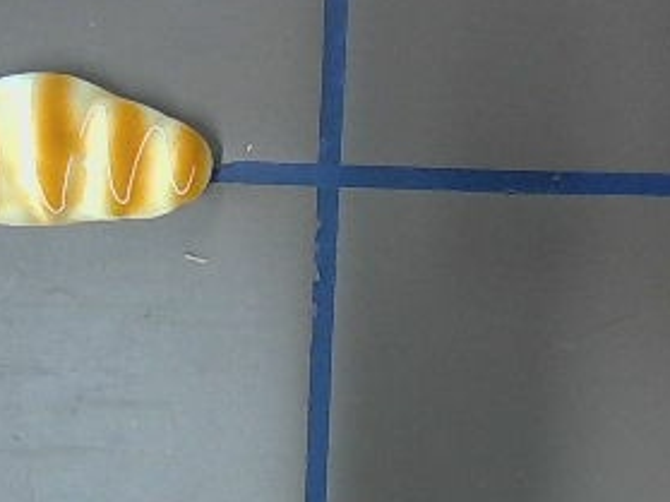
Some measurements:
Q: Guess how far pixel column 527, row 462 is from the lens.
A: about 50.6 cm
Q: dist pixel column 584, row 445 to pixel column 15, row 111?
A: about 28.6 cm
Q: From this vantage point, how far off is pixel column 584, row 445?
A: about 50.6 cm
